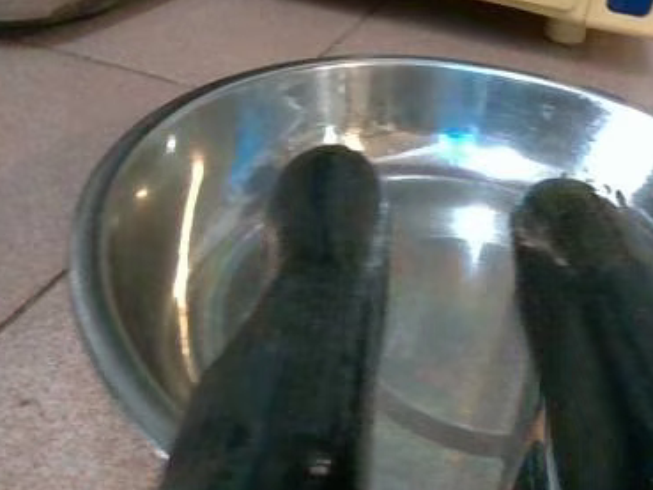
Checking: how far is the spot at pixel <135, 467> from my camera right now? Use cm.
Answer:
12.6 centimeters
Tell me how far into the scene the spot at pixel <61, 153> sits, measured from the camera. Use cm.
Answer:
20.1 centimeters
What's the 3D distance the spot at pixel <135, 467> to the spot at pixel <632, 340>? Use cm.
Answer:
9.1 centimeters
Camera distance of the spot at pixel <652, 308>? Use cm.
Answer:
6.7 centimeters
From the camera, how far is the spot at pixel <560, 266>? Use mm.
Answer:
82 millimeters
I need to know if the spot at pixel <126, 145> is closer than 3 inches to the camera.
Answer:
no
